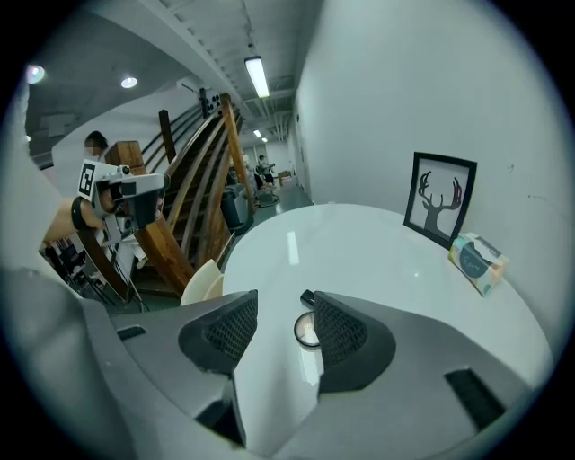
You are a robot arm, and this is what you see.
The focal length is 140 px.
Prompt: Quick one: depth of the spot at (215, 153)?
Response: 1.414 meters

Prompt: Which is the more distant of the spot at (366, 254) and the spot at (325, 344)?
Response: the spot at (366, 254)

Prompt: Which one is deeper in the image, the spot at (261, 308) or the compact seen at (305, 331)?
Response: the spot at (261, 308)

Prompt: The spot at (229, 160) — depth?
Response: 2.045 meters

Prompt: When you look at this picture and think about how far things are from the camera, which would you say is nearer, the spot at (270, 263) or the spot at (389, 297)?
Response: the spot at (389, 297)

